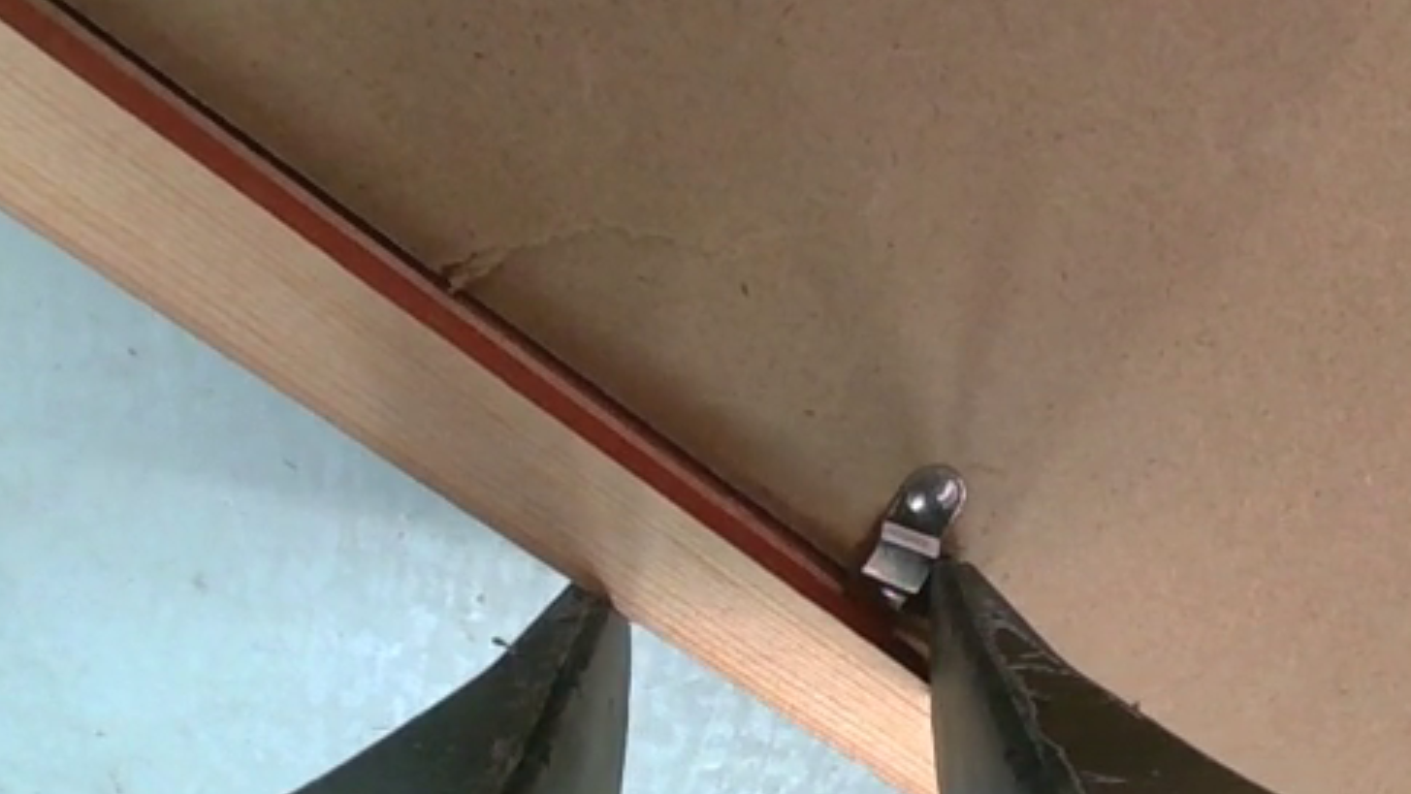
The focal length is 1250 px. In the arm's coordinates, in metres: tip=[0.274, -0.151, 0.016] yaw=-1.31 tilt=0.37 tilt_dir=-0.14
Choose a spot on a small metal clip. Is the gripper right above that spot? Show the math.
Small metal clip: pixel (914, 527)
Going straight down, the gripper lands at: (796, 593)
Error right in the image ≈ 0.013 m
Error up in the image ≈ 0.008 m
Image right, in the arm's axes = (cos(yaw), sin(yaw)) = (cos(-1.31), sin(-1.31)) = (0.258, -0.966)
Image up, in the arm's axes = (-sin(yaw), cos(yaw)) = (0.966, 0.258)
Move = error right × image right + error up × image up = 0.013 × (0.258, -0.966) + 0.008 × (0.966, 0.258) = (0.011, -0.010) m
Goal = tip + move = (0.274, -0.151) + (0.011, -0.010) = (0.285, -0.161) m
Length of the move = √(0.011² + (-0.010)²) = 0.015 m
Lined up (within 0.02 m)? 0.015 < 0.02, so yes
